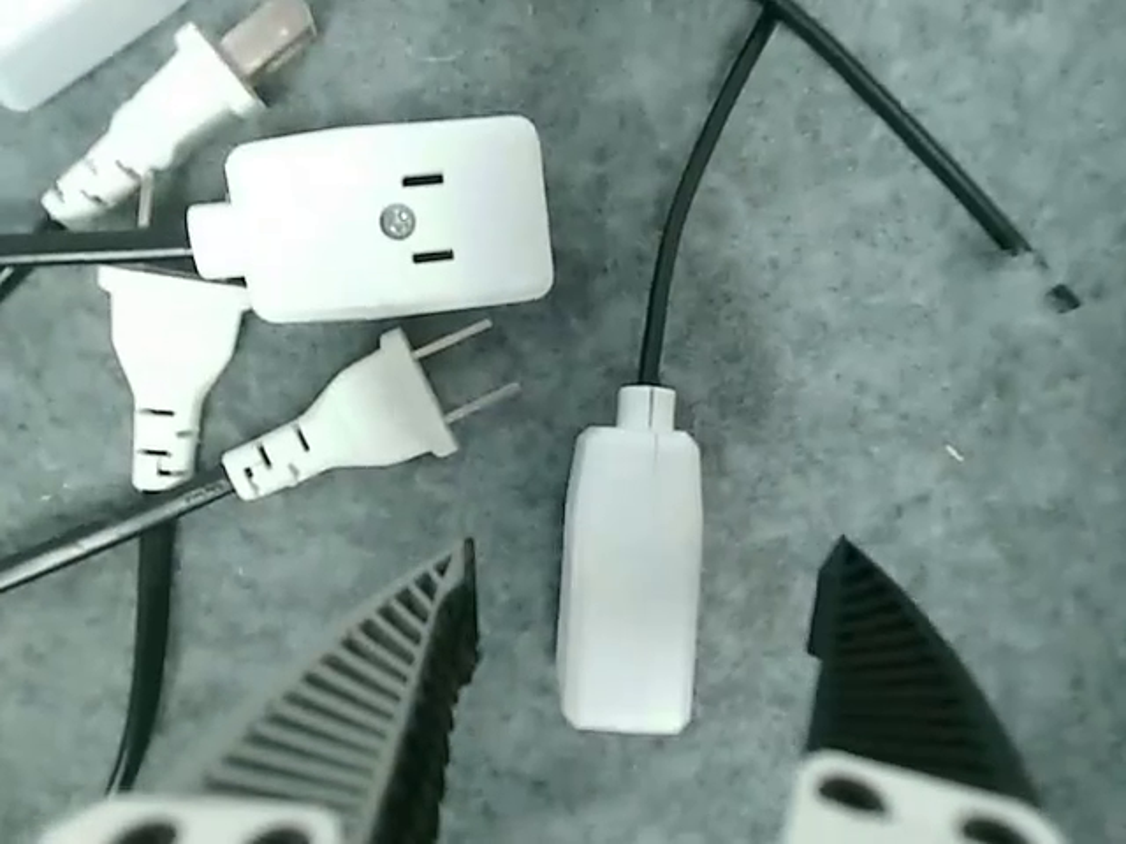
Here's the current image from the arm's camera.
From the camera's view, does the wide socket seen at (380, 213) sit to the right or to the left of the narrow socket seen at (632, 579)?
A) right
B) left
B
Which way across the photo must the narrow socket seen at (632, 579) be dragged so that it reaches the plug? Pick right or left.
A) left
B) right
A
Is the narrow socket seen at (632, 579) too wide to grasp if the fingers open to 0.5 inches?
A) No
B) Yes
B
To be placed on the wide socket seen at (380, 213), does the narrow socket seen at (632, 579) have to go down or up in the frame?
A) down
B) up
B
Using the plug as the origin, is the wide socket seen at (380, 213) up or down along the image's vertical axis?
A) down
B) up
B
